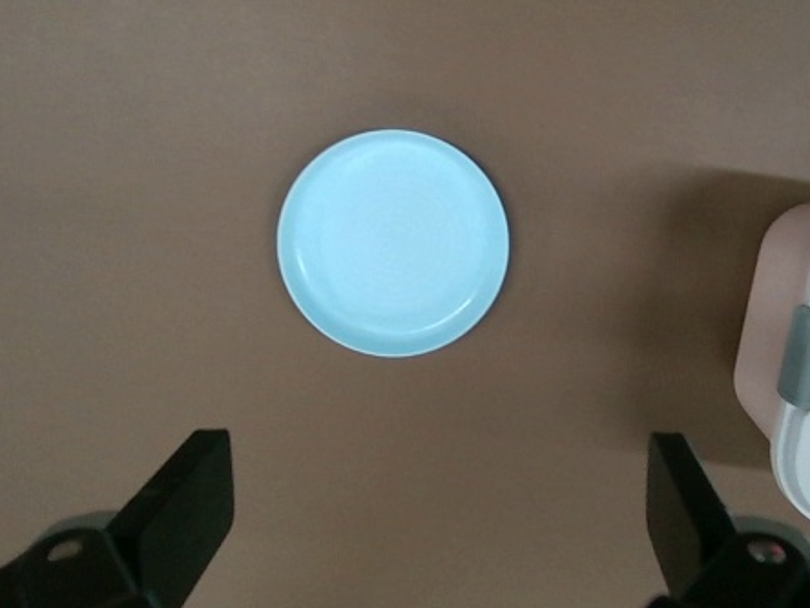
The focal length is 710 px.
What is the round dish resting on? A plain brown surface
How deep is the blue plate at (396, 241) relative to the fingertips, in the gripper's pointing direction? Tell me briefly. 425 millimeters or so.
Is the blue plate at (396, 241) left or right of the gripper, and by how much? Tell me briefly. I'd say 63 millimeters to the left.
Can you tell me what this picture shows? A light blue round plate sits on a brown surface between two black gripper fingers, with part of a pale pink and white object with a gray piece at the right edge.
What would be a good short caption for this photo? Light blue plate on brown surface
